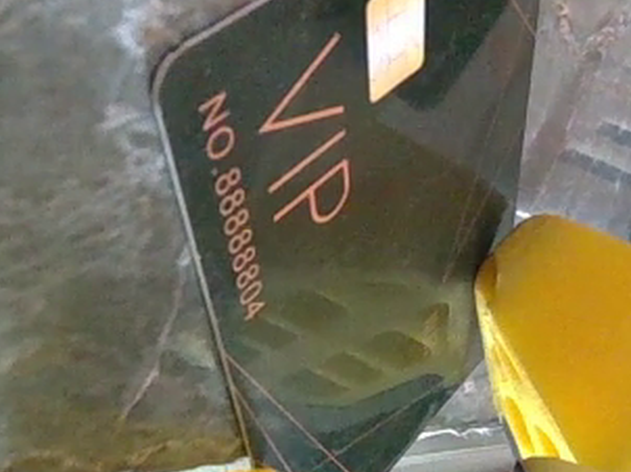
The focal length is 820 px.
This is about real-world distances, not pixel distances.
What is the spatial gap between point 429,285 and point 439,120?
1.06 inches

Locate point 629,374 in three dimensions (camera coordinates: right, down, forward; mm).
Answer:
(39, 17, 98)

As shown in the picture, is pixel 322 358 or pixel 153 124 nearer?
pixel 153 124

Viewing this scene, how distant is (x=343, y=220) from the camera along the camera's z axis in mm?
83

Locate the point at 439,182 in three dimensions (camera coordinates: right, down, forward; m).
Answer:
(0.015, -0.006, 0.096)

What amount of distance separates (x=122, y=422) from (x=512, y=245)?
0.208 feet

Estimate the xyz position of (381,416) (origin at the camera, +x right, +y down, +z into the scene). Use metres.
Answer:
(0.009, 0.025, 0.115)

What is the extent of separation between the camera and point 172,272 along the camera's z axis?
6.7cm

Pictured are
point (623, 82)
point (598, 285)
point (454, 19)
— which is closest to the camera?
point (454, 19)

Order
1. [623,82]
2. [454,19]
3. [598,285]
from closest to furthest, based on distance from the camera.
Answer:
[454,19]
[598,285]
[623,82]

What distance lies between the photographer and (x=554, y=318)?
106 mm

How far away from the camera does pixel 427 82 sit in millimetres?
83

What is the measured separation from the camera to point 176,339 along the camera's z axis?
0.232 feet

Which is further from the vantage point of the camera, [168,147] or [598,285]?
[598,285]

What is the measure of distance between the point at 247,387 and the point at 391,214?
24 mm

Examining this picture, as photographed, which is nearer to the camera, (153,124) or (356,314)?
(153,124)

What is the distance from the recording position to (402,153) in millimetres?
86

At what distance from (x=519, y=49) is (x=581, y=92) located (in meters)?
0.029

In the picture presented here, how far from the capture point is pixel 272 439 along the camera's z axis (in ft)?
0.303

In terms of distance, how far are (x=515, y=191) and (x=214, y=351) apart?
0.192ft

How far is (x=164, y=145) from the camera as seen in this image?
0.194 ft

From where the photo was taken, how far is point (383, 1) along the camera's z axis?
0.071m

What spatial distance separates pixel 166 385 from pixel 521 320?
53mm
